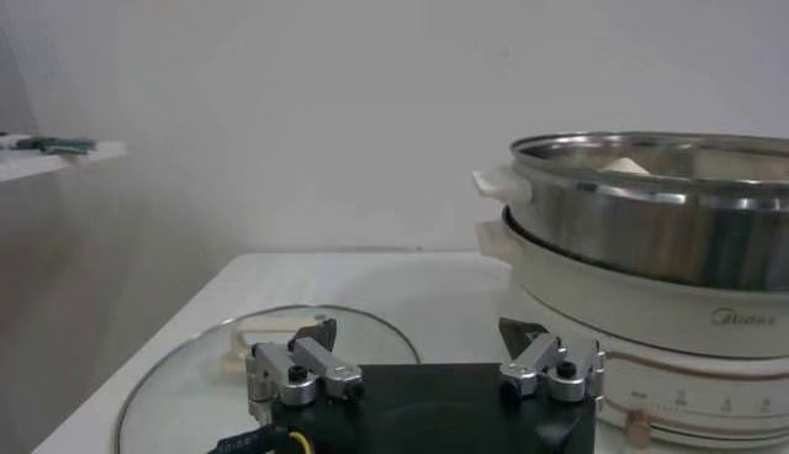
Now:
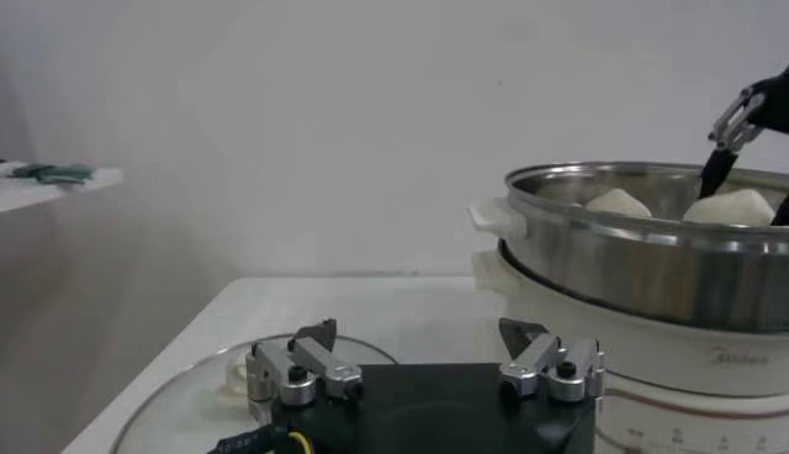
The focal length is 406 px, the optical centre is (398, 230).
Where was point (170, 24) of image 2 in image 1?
out of view
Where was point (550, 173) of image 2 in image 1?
[556, 143]
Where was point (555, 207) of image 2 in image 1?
[560, 170]
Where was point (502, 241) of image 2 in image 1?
[507, 208]
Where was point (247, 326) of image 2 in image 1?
[250, 299]
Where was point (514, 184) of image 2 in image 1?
[520, 151]
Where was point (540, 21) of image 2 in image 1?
out of view
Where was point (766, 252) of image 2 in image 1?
[777, 209]
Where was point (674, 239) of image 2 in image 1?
[683, 198]
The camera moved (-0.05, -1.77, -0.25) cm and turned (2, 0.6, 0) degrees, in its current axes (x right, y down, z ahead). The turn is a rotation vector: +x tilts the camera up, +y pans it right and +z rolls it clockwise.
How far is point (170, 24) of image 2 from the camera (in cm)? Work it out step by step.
In image 1: out of view, so can't triangulate
Depth by eye ≈ 61.7 cm
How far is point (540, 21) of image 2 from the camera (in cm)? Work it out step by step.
In image 1: out of view, so can't triangulate
Depth by eye ≈ 60.5 cm
